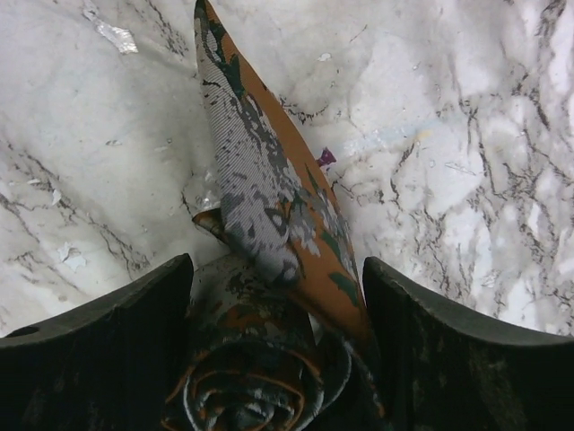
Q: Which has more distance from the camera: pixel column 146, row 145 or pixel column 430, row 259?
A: Pixel column 430, row 259, by depth.
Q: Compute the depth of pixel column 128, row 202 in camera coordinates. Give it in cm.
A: Roughly 14.8 centimetres.
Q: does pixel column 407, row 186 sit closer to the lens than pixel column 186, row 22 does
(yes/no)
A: no
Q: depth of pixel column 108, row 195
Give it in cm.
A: It's about 14.5 centimetres away.
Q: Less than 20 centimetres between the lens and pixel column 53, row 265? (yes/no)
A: yes
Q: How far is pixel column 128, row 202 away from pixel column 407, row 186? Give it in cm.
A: roughly 12.0 centimetres
